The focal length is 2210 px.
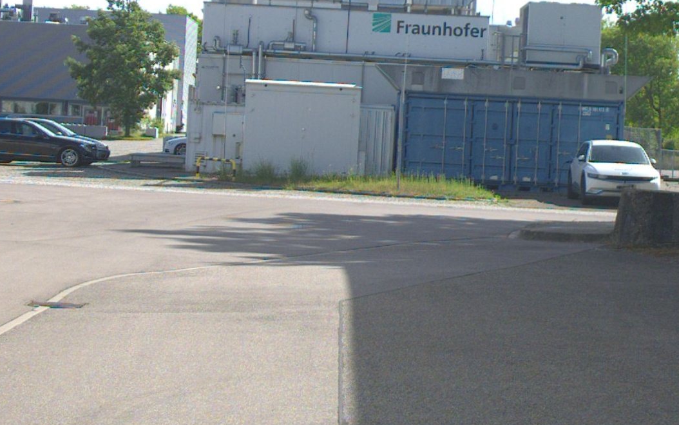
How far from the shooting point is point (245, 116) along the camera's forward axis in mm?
63034

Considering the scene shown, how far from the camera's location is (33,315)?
17921mm

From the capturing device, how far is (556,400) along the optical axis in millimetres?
12790

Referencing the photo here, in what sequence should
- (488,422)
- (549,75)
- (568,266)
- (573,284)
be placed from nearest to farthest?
(488,422)
(573,284)
(568,266)
(549,75)

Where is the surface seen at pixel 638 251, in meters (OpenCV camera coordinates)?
(3.91, 0.51, 28.94)

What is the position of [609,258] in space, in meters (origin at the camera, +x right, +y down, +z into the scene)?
(3.34, 0.57, 27.37)

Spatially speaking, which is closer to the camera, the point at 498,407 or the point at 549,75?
the point at 498,407

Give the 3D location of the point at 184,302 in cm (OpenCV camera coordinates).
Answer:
(-137, 79, 1950)

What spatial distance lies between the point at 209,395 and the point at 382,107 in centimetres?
4957

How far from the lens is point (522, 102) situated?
5973cm

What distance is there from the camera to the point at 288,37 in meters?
66.0

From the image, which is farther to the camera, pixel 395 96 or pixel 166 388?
pixel 395 96

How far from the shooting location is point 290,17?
66.0m

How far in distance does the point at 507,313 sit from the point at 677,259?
9.51 m

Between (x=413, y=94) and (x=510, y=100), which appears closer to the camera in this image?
(x=510, y=100)

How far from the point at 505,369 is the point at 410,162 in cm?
4782

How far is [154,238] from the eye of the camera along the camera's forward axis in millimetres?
28374

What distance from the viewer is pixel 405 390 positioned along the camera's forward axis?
515 inches

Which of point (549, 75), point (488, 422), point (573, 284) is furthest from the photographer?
point (549, 75)

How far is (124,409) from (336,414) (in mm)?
1160

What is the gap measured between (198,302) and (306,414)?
25.6 feet

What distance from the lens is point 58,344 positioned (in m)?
15.7

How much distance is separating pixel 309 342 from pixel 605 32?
166 feet
